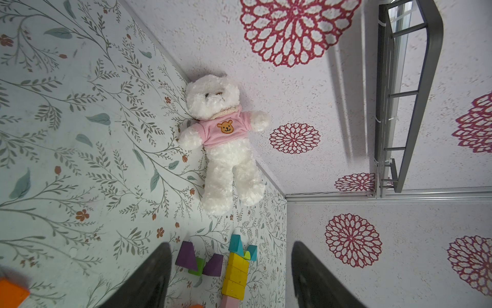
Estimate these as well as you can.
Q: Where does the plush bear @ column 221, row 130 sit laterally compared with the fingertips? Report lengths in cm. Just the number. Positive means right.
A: -3.1
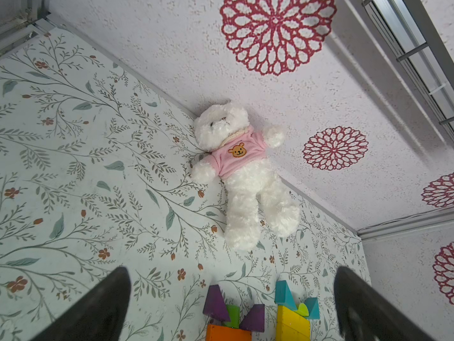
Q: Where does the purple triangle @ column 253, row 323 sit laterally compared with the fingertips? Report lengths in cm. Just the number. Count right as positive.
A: 3.2
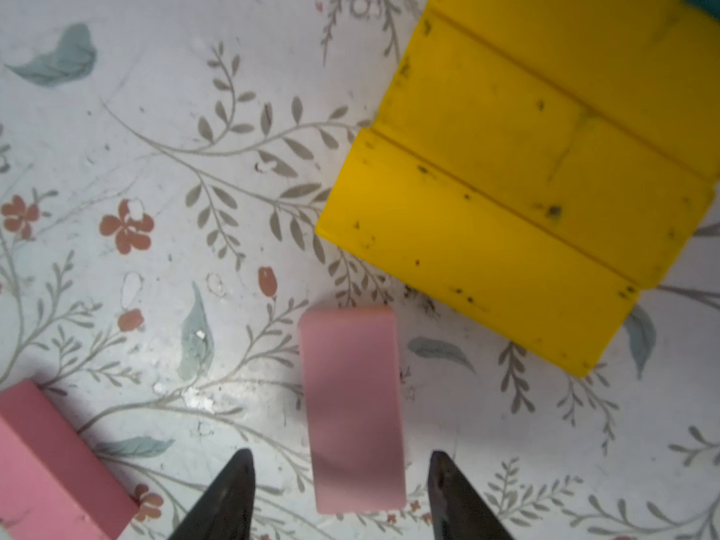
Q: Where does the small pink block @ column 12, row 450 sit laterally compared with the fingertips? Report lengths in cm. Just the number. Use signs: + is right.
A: -10.6
